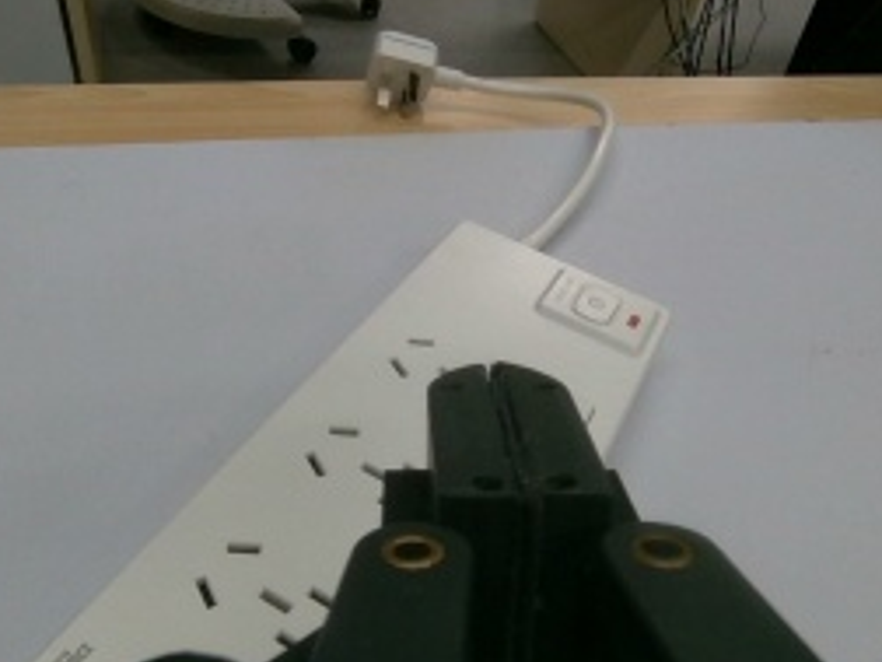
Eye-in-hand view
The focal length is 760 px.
the plug width estimate:
37 mm
the plug z distance from camera:
408 mm
sensor-to-power strip distance:
176 mm
